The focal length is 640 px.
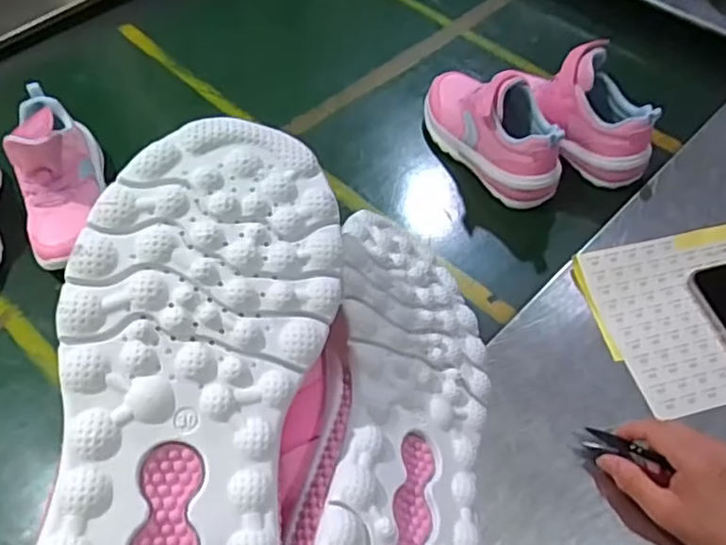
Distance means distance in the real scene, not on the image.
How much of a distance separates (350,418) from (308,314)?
0.049 metres

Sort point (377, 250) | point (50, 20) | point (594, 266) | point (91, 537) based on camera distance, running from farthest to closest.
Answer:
1. point (50, 20)
2. point (594, 266)
3. point (377, 250)
4. point (91, 537)

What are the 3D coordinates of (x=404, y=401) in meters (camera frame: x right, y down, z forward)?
(0.017, 0.053, 0.261)

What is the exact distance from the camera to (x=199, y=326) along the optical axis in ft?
0.697

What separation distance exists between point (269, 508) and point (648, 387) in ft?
1.425

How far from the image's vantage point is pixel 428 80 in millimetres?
805

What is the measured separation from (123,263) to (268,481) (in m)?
0.086

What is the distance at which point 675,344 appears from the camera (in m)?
0.559

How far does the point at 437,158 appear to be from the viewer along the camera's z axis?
2.414ft

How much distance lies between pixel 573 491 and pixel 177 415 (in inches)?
15.70

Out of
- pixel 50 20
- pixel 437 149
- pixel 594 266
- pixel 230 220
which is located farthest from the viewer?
pixel 50 20

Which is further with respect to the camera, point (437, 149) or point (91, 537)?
point (437, 149)

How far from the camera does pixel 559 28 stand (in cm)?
87.0

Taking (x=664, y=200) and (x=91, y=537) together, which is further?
(x=664, y=200)

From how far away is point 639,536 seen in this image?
1.590ft

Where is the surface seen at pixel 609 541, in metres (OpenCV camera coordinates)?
(0.186, 0.204, 0.483)

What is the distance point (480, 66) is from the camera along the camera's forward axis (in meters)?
0.835

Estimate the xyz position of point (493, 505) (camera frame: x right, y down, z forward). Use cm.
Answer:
(10.2, 18.3, 50.0)

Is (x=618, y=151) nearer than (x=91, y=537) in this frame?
No

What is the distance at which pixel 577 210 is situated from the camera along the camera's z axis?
2.244ft

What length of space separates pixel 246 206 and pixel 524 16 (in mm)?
788

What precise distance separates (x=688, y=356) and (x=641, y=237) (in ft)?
0.424

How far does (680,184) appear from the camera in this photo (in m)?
0.658
